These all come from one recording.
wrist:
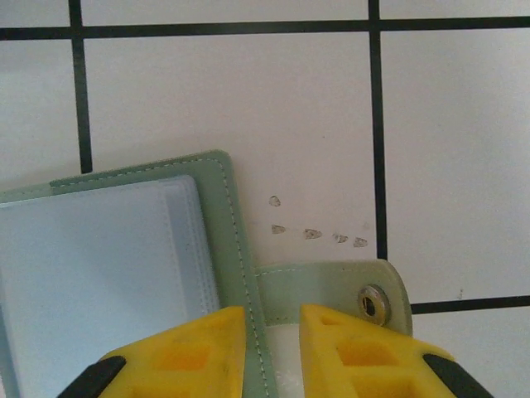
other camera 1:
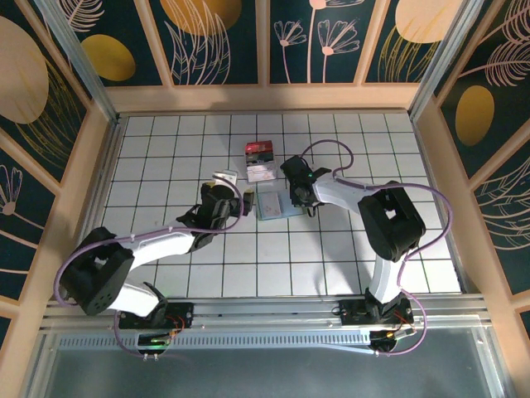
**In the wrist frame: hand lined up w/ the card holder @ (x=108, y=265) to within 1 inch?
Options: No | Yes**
No

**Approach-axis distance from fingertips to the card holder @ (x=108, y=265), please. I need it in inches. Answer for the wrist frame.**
0.6 inches

